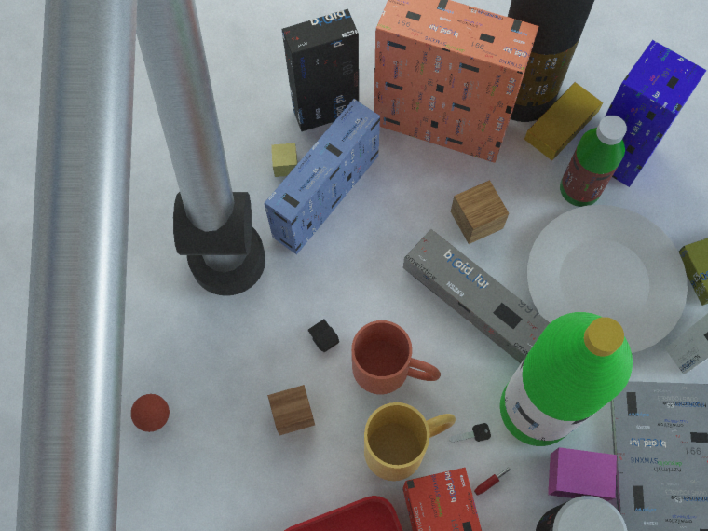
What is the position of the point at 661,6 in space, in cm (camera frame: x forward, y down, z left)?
(123.2, -35.5, -42.3)

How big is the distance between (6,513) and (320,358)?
39.1cm

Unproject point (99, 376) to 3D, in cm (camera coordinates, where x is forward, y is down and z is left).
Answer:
(49.5, 6.1, 14.0)

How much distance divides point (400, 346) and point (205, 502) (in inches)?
11.10

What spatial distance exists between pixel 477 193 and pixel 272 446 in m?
0.385

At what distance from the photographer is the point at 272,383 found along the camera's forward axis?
41.49 inches

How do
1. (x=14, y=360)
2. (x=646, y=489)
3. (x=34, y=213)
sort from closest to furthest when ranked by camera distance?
(x=34, y=213)
(x=646, y=489)
(x=14, y=360)

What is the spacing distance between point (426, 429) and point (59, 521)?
1.665ft

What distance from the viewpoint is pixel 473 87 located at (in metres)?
1.009

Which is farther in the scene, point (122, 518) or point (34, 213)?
point (122, 518)

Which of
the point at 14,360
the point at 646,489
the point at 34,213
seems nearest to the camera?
the point at 34,213

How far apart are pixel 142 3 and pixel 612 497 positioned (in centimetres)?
68.3

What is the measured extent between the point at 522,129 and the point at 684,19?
0.947 ft

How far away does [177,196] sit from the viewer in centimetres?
97.6

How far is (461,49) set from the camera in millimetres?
963

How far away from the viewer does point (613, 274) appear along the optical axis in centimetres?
109.3

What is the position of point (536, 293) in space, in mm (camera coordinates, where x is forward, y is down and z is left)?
(1073, 34, -218)

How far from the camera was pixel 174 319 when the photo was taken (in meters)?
1.082

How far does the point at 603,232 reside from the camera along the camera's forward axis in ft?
3.637

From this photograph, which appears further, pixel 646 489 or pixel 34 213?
pixel 646 489

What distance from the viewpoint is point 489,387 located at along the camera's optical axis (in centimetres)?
105.0

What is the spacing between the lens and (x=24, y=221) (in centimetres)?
112.8
